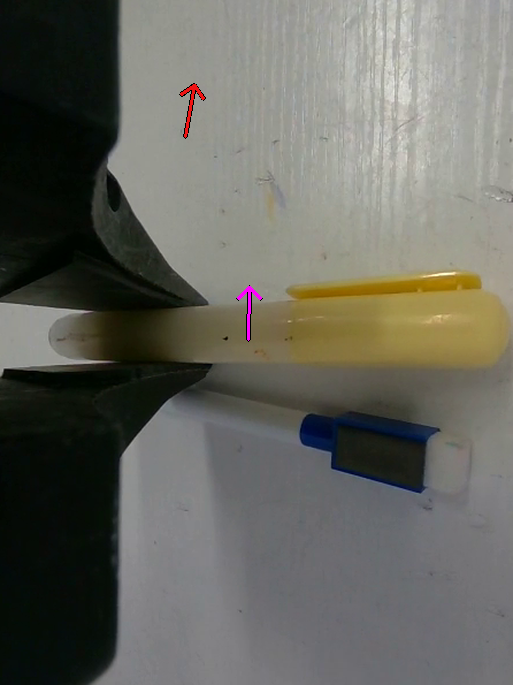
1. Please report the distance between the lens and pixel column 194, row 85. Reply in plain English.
Along the camera's viewing axis, pixel column 194, row 85 is 5.8 inches out.
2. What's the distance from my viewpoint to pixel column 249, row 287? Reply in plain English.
In camera coordinates, pixel column 249, row 287 has a depth of 5.4 inches.
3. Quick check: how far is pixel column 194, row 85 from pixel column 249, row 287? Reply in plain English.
The vector from pixel column 194, row 85 to pixel column 249, row 287 has a length of 2.7 inches.
